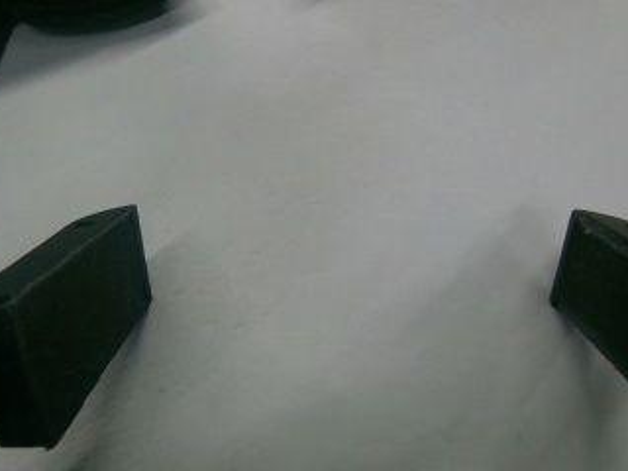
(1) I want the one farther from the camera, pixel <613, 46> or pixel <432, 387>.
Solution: Pixel <613, 46>.
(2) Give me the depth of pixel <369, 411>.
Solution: Approx. 3.5 in.
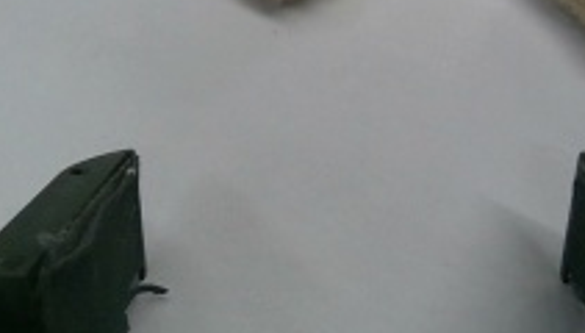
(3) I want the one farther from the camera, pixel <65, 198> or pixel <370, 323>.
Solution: Pixel <370, 323>.
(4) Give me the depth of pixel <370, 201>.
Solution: Approx. 4.5 in.
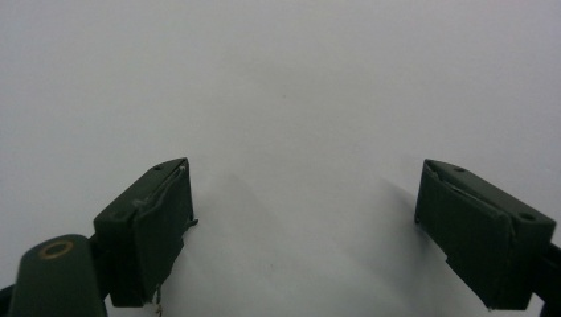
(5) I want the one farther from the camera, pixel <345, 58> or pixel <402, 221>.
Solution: Pixel <345, 58>.
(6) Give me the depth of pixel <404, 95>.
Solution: Approx. 5.2 in.
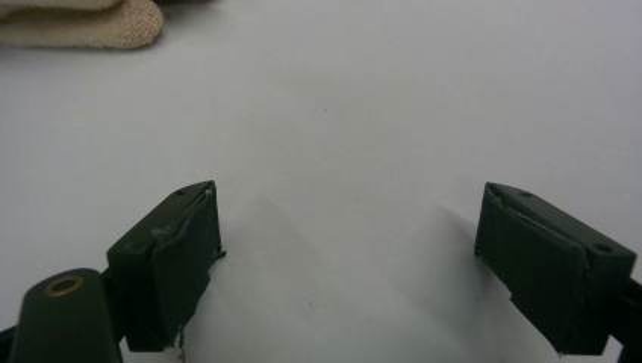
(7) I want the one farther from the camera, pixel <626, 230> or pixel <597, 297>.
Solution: Pixel <626, 230>.
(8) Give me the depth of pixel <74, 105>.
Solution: Approx. 5.2 in.
